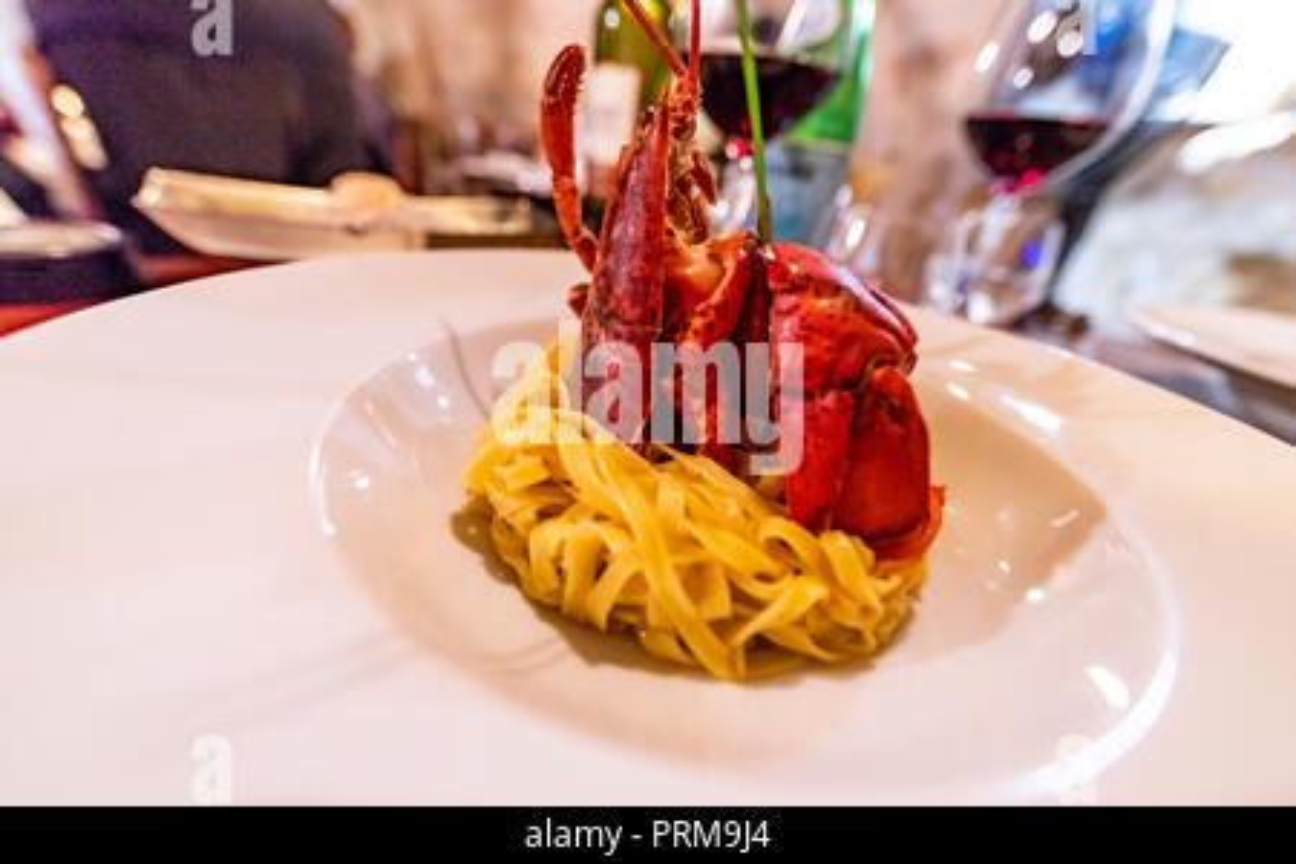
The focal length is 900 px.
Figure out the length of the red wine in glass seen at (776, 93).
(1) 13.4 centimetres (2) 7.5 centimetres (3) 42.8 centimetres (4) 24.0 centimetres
2
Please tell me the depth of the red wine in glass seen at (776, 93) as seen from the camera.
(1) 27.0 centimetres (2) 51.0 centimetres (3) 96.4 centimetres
2
